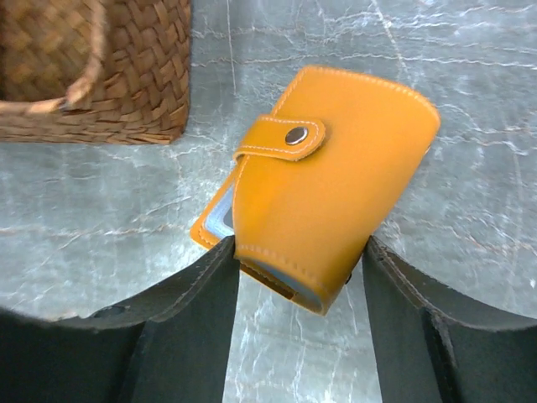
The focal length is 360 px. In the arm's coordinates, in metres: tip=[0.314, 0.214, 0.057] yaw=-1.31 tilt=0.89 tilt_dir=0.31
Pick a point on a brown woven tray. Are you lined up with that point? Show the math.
Brown woven tray: pixel (70, 66)
Going straight down, the gripper lands at: (301, 243)
Offset right in the image ≈ -0.132 m
Offset up in the image ≈ 0.091 m
Image right, in the arm's axes = (cos(yaw), sin(yaw)) = (cos(-1.31), sin(-1.31)) = (0.258, -0.966)
Image up, in the arm's axes = (-sin(yaw), cos(yaw)) = (0.966, 0.258)
Move = offset right · image right + offset up · image up = -0.132 · (0.258, -0.966) + 0.091 · (0.966, 0.258) = (0.054, 0.151) m
New position = tip + move = (0.314, 0.214) + (0.054, 0.151) = (0.368, 0.365) m
Distance to move = √(0.054² + 0.151²) = 0.160 m
Lined up (within 0.02 m)? 0.160 ≥ 0.02, so no
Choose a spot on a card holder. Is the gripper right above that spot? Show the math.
Card holder: pixel (328, 155)
Going straight down, the gripper lands at: (301, 243)
Offset right in the image ≈ 0.010 m
Offset up in the image ≈ 0.035 m
Image right, in the arm's axes = (cos(yaw), sin(yaw)) = (cos(-1.31), sin(-1.31)) = (0.258, -0.966)
Image up, in the arm's axes = (-sin(yaw), cos(yaw)) = (0.966, 0.258)
Move = offset right · image right + offset up · image up = 0.010 · (0.258, -0.966) + 0.035 · (0.966, 0.258) = (0.036, -0.001) m
New position = tip + move = (0.314, 0.214) + (0.036, -0.001) = (0.350, 0.213) m
Distance to move = √(0.036² + (-0.001)²) = 0.036 m
Lined up (within 0.02 m)? 0.036 ≥ 0.02, so no
